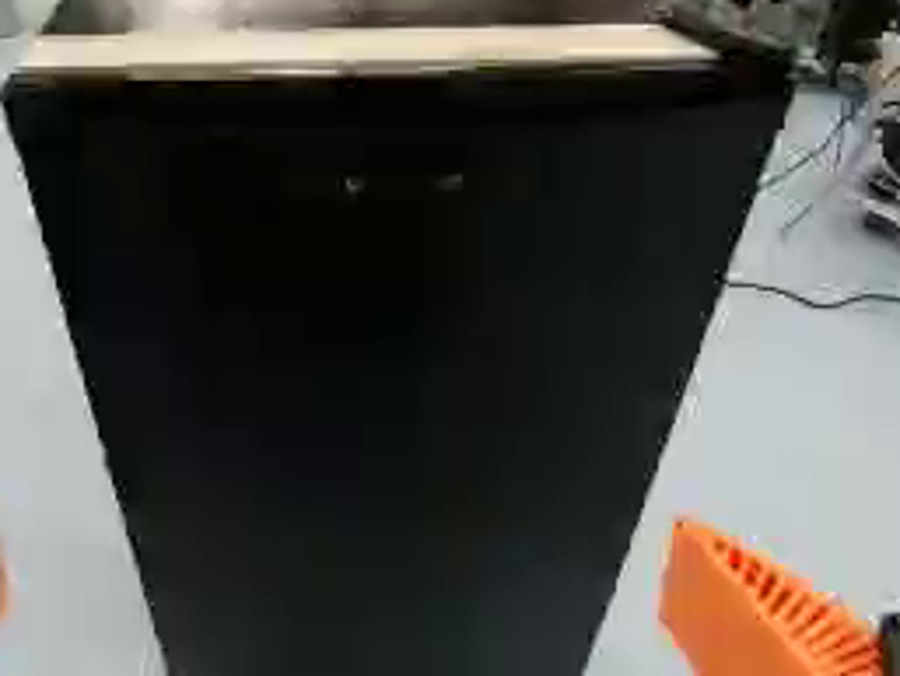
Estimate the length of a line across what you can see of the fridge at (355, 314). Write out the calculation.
Actual span ≈ 45.7 cm
Endpoints: (64, 319), (711, 310)
Span in pixels = √((711 - 64)² + (319 - 310)²) = 647 px
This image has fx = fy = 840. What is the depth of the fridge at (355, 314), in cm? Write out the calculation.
Distance = focal length · actual span / span in pixels = 840 · 45.7 / 647 = 59.3 cm
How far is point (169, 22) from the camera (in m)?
0.56
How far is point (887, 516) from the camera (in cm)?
124.3
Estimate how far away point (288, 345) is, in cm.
60.1
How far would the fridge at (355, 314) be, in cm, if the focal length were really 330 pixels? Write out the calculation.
Distance = focal length · actual span / span in pixels = 330 · 45.7 / 647 = 23.3 cm
